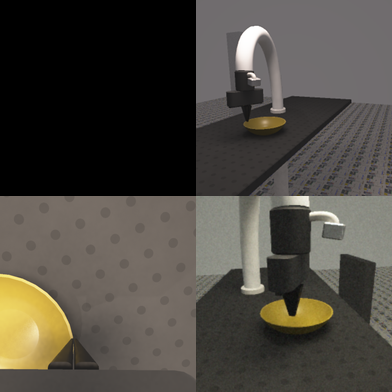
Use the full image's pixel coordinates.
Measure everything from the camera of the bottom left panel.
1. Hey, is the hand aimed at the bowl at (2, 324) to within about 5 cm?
no
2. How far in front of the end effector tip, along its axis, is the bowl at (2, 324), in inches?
About 2.5 in along the axis.
